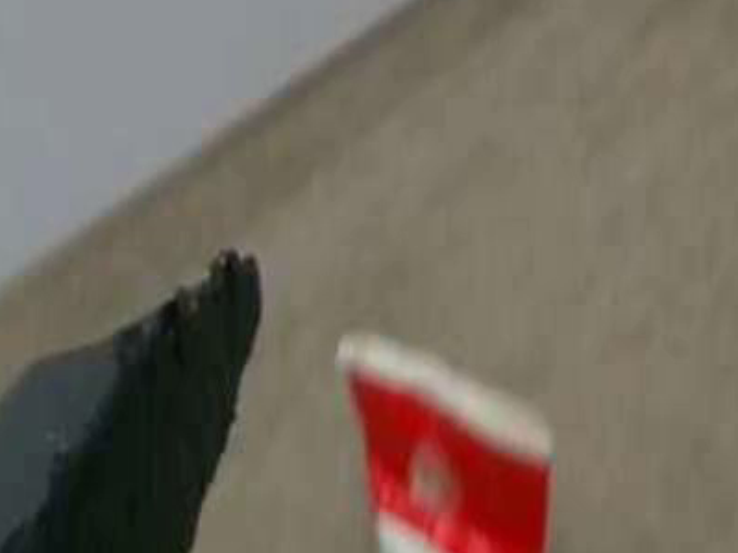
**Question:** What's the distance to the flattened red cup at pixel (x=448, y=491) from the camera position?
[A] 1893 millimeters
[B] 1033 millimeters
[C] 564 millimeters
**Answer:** [C]

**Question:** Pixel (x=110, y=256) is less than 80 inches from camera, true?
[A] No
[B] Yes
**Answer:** [B]

